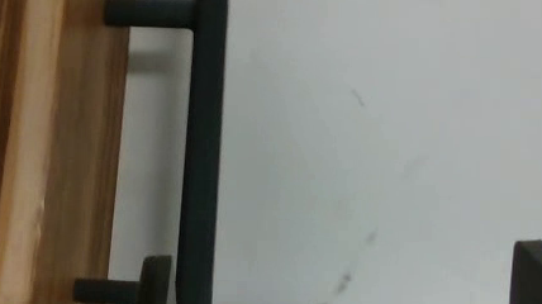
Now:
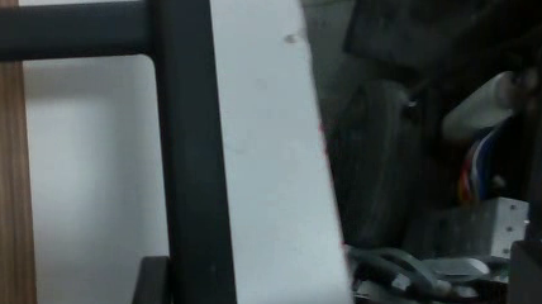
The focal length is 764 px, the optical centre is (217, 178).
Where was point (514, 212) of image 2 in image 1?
out of view
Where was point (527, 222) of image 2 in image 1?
out of view
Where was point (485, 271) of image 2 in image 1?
out of view
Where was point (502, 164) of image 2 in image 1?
out of view
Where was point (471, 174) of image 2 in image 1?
out of view
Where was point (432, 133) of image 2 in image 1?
out of view
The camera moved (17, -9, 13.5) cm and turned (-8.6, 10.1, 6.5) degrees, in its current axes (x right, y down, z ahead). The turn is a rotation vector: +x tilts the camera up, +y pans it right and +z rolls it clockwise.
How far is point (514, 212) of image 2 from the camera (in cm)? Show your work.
Same point in image 1: out of view, so can't triangulate
Depth by eye ≈ 52.5 cm
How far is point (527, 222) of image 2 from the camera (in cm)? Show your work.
Same point in image 1: out of view, so can't triangulate
Depth by eye ≈ 52.8 cm
